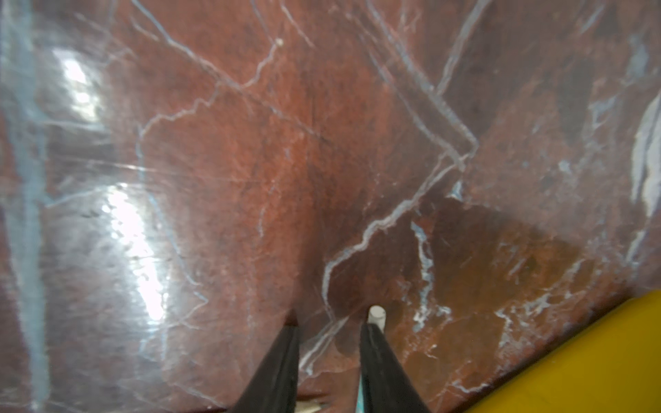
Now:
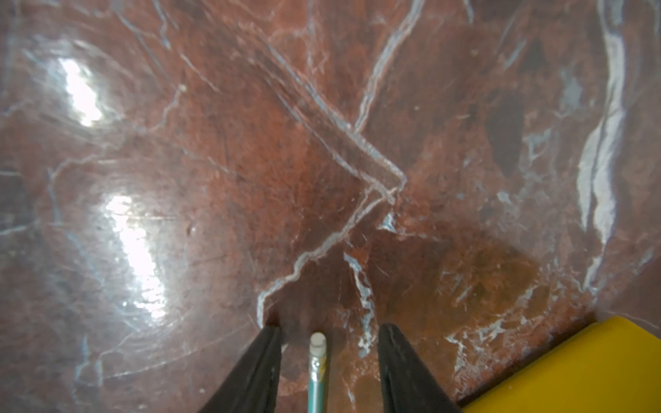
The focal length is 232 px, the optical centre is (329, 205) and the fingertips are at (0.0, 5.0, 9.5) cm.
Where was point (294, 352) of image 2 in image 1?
[353, 326]
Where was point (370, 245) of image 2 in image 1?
[437, 214]
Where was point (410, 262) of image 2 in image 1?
[471, 232]
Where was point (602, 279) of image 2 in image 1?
[643, 254]
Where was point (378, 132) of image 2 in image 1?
[458, 95]
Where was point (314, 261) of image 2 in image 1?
[383, 230]
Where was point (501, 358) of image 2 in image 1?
[543, 334]
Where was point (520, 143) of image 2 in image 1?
[586, 111]
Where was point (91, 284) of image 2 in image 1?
[165, 252]
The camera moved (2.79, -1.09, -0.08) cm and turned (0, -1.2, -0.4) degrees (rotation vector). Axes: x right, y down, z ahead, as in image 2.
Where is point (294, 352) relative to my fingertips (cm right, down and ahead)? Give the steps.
Match in image 1: (353, 326)
Lens distortion: small
Corrected for the turn = (353, 326) rotated by (0, 1.2, 0.4) degrees = (357, 326)
Disparity in x = 357 − 294 = 63 px
Pixels from centre = 357 − 329 = 28 px
Depth = (focal length × move right − pixels from centre × move ahead) / disparity = (232 × 2.79 − 28 × (-0.08)) / 63 = (647.28 − (-2.24)) / 63 = 649.52 / 63 = 10.3 cm
Right of the camera ≈ -1.5 cm
Down from the camera ≈ 6.1 cm
Offset = (right, down, depth) − fingertips = (-1.5, 6.1, 10.3) − (0.0, 5.0, 9.5) = (-1.5, 1.1, 0.8) cm
Between the fingers? maybe
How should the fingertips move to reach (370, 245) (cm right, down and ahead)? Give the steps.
Match in image 1: (437, 214)
Lens distortion: small
Corrected for the turn = (437, 214) rotated by (0, 1.2, 0.4) degrees = (443, 215)
Disparity in x = 443 − 370 = 73 px
Pixels from centre = 443 − 329 = 114 px
Depth = (focal length × move right − pixels from centre × move ahead) / disparity = (232 × 2.79 − 114 × (-0.08)) / 73 = (647.28 − (-9.12)) / 73 = 656.4 / 73 = 9.0 cm
Right of the camera = (x − centre x) × depth / focal length = (370 − 329) × 9.0 / 232 = 1.6 cm
Down from the camera = (y − centre y) × depth / focal length = (245 − 205) × 9.0 / 232 = 1.6 cm
Offset = (right, down, depth) − fingertips = (1.6, 1.6, 9.0) − (0.0, 5.0, 9.5) = (1.6, -3.4, -0.5) cm
Between the fingers? no
